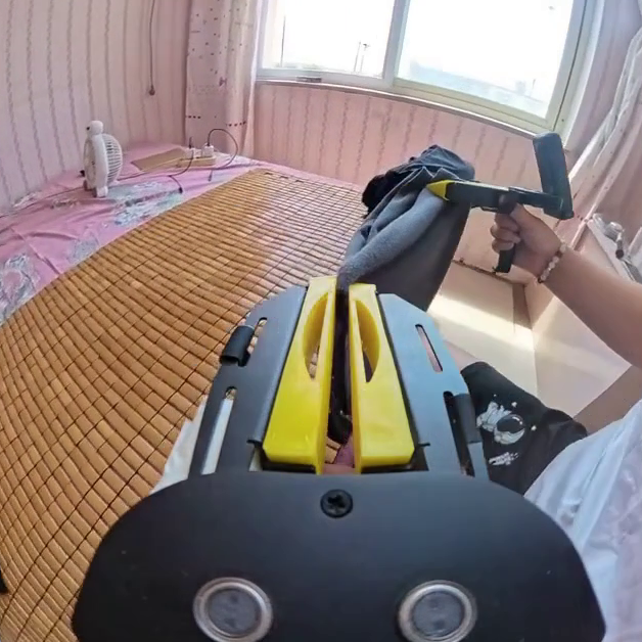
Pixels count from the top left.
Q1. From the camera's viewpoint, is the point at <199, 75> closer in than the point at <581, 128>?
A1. no

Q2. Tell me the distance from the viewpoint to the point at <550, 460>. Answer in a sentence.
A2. The range from the camera to the point at <550, 460> is 25 centimetres.

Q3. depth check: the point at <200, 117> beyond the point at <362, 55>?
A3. yes

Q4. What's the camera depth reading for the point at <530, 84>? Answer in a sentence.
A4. In camera coordinates, the point at <530, 84> has a depth of 93 centimetres.

